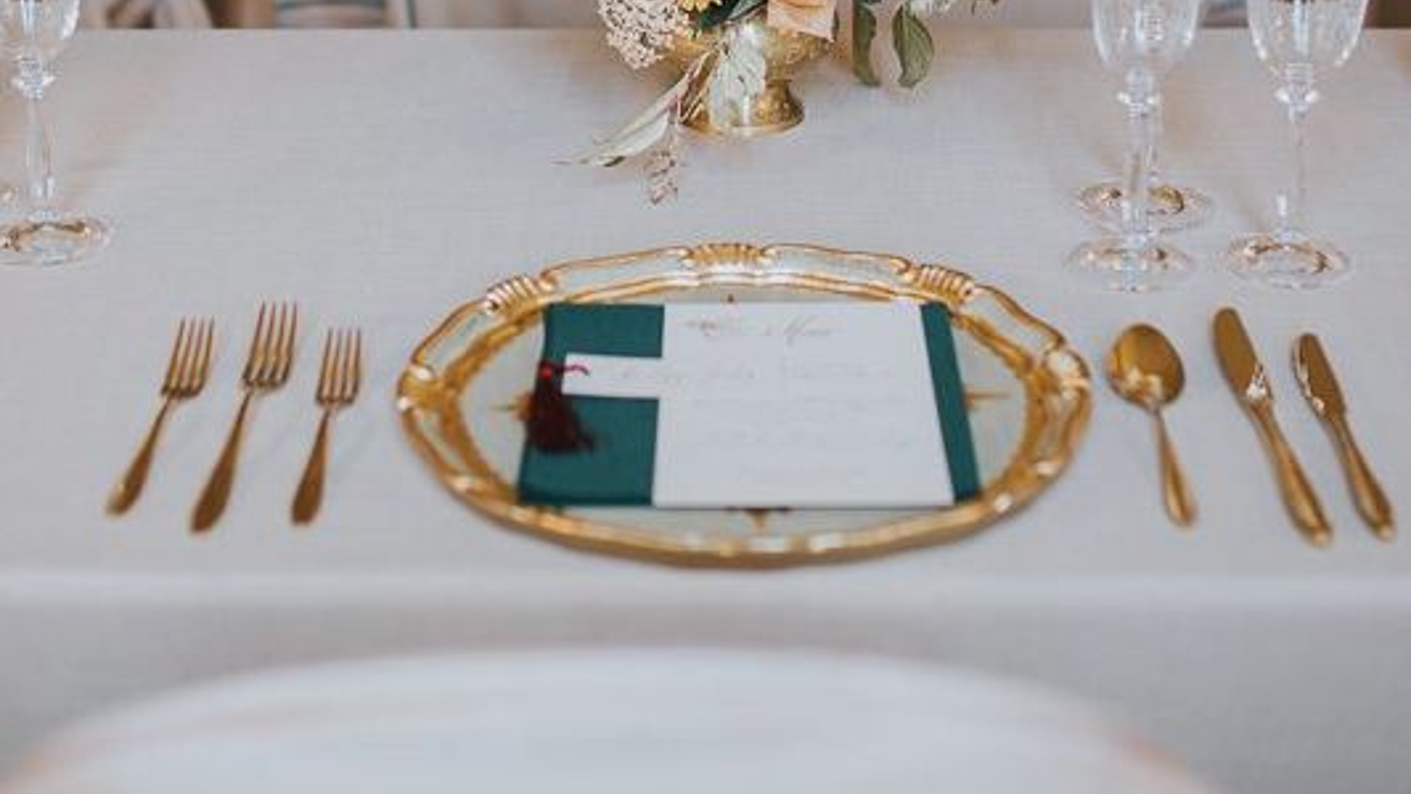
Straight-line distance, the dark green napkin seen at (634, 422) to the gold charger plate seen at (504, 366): 0.09m.
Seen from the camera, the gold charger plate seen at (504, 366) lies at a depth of 1.91m.
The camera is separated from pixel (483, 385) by 1.89m.
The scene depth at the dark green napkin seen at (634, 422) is 1.85m.
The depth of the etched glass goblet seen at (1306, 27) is 2.05m.
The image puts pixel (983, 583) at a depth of 1.74m.
